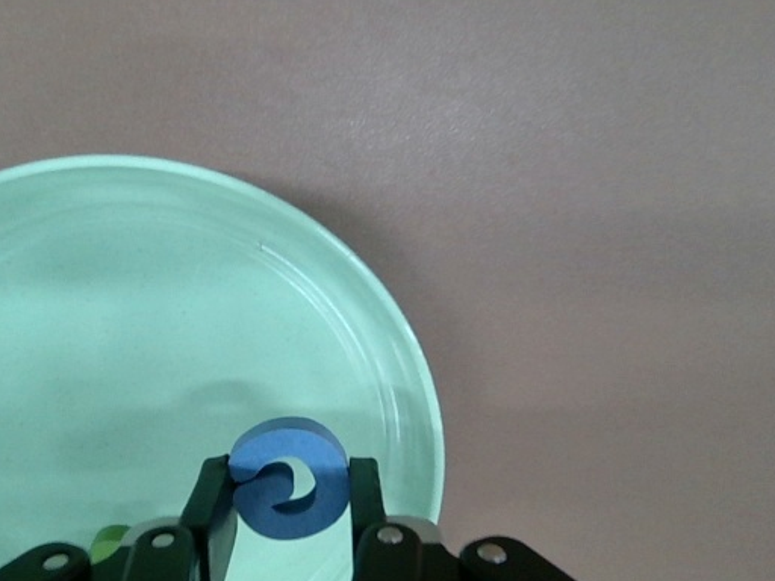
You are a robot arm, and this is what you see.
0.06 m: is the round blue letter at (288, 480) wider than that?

no

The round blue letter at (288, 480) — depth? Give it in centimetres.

about 14.9 cm

